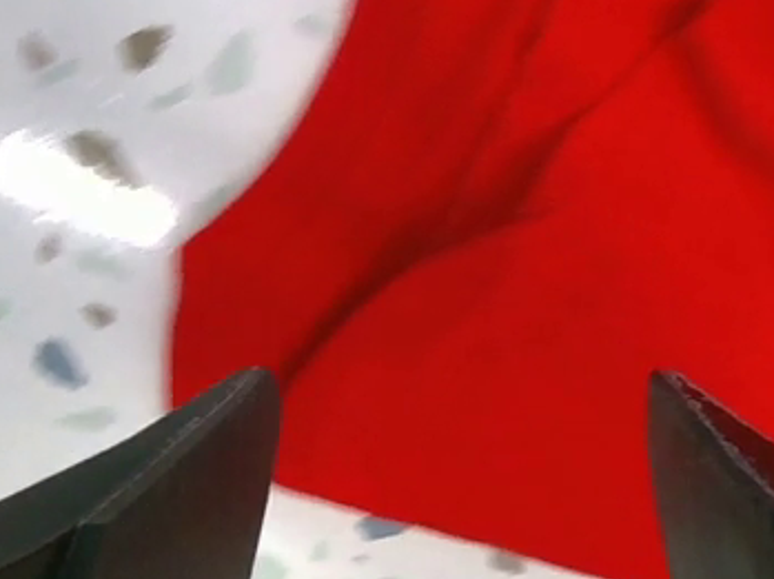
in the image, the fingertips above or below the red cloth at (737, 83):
below
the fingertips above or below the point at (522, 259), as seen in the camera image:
below
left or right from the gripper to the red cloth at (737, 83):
right
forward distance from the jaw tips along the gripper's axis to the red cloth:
4.3 inches
